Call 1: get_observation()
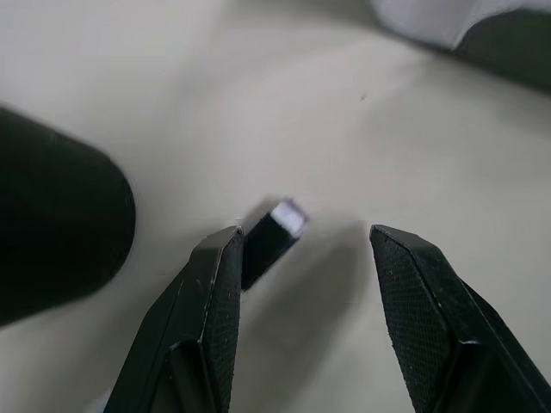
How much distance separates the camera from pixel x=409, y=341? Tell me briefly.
76 mm, roughly.
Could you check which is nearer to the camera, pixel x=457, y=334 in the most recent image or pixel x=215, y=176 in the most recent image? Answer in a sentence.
Pixel x=457, y=334 in the most recent image is nearer.
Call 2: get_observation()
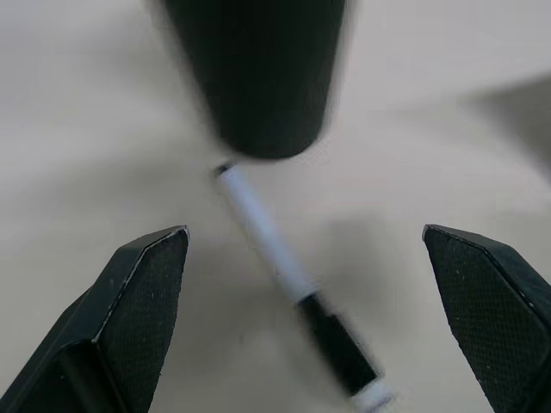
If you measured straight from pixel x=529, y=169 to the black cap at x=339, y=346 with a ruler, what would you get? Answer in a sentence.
It's about 122 mm.
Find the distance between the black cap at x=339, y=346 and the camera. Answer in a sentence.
It's roughly 113 mm from the lens.
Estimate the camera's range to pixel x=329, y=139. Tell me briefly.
Looks like 171 mm.
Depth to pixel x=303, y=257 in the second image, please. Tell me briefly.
Somewhere near 140 mm.
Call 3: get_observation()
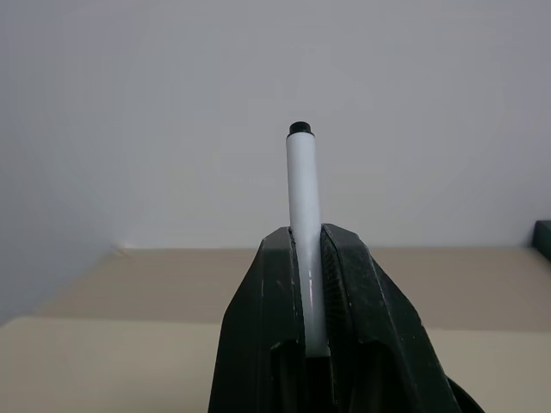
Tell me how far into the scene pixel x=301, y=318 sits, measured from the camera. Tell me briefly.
Approximately 62 mm.
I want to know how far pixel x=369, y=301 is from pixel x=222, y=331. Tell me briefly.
roughly 27 mm
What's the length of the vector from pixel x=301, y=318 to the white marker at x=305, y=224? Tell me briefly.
Roughly 33 mm.
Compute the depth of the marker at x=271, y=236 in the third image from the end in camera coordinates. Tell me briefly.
109 mm, roughly.
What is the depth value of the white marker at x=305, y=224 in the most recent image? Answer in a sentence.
The white marker at x=305, y=224 in the most recent image sits about 91 mm away.
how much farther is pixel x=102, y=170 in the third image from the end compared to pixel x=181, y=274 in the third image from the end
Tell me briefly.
About 42 mm.
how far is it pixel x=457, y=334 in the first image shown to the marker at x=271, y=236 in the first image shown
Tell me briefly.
Around 61 mm.
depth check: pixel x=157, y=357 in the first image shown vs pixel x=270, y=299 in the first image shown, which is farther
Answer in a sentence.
Pixel x=270, y=299 in the first image shown is further away.
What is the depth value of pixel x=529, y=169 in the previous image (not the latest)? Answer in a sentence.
It's 154 mm away.
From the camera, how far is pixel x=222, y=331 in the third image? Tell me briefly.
Estimated at 62 mm.
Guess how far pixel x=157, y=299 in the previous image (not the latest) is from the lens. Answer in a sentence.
I'd estimate 78 mm.
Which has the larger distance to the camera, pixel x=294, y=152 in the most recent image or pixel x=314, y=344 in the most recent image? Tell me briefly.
Pixel x=294, y=152 in the most recent image, by depth.
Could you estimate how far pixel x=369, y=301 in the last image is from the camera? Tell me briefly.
Roughly 62 mm.
